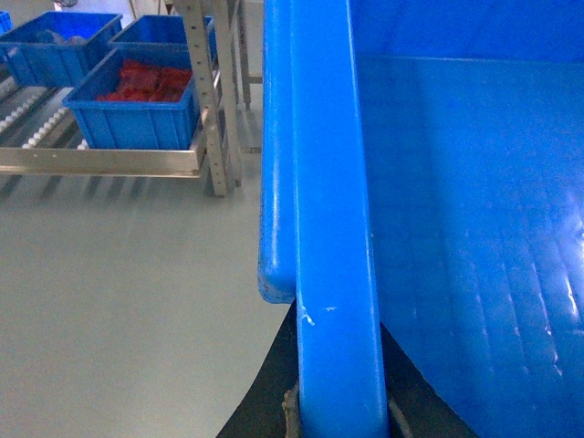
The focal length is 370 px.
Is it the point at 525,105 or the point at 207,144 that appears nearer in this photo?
the point at 525,105

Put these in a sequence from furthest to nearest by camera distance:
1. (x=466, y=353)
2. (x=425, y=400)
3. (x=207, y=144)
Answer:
(x=207, y=144) → (x=466, y=353) → (x=425, y=400)

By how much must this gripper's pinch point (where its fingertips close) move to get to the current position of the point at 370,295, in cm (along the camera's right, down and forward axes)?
(0.4, -1.0, -3.1)

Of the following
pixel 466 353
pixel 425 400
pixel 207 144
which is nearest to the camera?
pixel 425 400

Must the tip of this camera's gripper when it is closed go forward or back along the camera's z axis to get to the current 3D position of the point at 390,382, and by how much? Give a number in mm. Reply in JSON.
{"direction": "back", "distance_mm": 33}

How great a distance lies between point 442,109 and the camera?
0.277 meters

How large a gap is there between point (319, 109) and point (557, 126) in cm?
29.1

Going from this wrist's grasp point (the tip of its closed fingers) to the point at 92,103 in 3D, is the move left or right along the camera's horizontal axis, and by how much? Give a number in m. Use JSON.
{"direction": "left", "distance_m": 0.604}

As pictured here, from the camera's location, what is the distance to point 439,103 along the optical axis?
27.9cm

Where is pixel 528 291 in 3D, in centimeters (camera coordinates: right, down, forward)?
(14.6, 4.2, 23.5)

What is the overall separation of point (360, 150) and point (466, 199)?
0.659ft

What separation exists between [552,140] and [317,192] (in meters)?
0.289

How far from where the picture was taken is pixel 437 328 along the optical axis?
22.0 centimetres

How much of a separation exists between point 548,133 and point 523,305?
14.2 centimetres

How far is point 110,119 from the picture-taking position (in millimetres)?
1085

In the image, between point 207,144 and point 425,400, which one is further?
point 207,144

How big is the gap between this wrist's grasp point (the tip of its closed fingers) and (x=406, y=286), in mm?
142

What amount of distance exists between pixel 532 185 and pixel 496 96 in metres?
0.077

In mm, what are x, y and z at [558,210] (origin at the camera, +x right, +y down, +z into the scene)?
(188, -12, 268)

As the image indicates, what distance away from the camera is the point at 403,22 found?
0.283 m

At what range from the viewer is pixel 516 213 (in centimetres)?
25.4

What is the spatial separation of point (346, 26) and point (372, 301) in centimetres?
6.5

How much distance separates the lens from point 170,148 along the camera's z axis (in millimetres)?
1149

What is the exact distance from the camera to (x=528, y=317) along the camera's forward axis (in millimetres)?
232

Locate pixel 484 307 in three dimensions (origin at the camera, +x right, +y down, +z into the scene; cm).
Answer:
(11.2, 5.0, 22.6)

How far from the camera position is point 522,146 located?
274mm

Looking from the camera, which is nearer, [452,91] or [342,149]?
[342,149]
